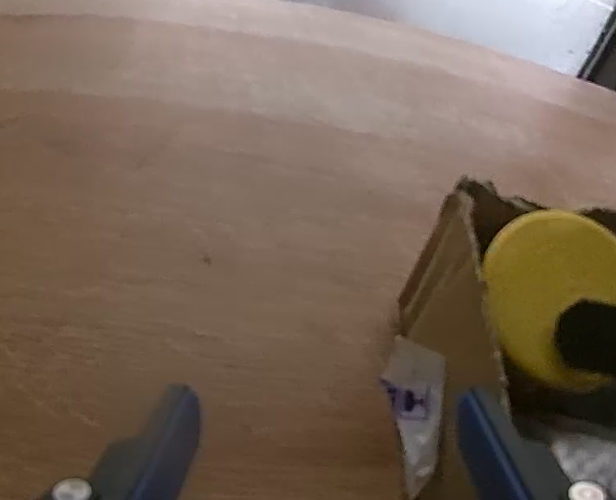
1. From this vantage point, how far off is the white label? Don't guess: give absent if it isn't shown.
5.8 inches
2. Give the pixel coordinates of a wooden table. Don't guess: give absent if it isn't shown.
<84, 273>
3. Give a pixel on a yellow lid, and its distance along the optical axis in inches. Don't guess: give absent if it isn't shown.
<556, 278>, 5.3 inches
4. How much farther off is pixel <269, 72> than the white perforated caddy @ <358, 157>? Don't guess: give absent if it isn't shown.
absent
